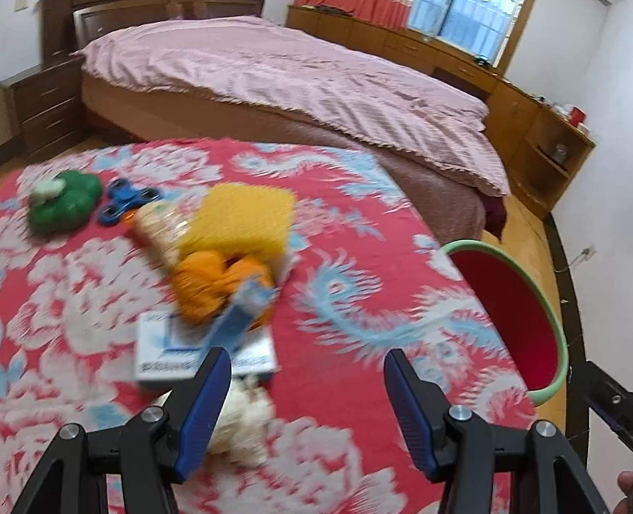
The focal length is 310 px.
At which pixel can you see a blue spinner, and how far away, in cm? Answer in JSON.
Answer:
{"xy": [124, 199], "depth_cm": 26.4}

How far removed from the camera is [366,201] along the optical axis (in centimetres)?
36.9

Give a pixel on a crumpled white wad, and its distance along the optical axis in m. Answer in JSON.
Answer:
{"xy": [244, 414], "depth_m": 0.141}

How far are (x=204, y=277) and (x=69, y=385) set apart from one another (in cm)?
12.7

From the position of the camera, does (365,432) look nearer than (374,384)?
Yes

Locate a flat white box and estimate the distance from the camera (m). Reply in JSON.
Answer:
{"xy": [159, 349], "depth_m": 0.167}

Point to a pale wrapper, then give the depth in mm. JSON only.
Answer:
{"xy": [161, 229], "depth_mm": 233}

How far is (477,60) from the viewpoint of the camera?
7.502 feet

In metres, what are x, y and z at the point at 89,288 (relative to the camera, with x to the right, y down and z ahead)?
(-0.184, 0.023, 0.200)

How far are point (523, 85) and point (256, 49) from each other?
269.8 cm

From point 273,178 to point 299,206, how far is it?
0.190ft

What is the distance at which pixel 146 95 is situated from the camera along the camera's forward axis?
0.940m

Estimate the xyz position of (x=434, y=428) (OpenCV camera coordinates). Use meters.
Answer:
(0.032, 0.046, 0.069)

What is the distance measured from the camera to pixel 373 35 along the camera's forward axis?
2443 millimetres

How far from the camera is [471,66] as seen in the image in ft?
7.243

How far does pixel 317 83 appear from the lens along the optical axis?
34.56 inches

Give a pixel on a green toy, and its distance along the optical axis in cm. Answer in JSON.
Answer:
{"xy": [61, 201], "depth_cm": 21.9}

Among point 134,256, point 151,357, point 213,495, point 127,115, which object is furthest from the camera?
point 127,115

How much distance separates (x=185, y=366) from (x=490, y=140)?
303.6 centimetres

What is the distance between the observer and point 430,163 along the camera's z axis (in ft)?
2.376

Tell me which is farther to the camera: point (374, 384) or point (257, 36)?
point (257, 36)

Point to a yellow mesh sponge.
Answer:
(239, 219)

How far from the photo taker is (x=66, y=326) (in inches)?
6.75
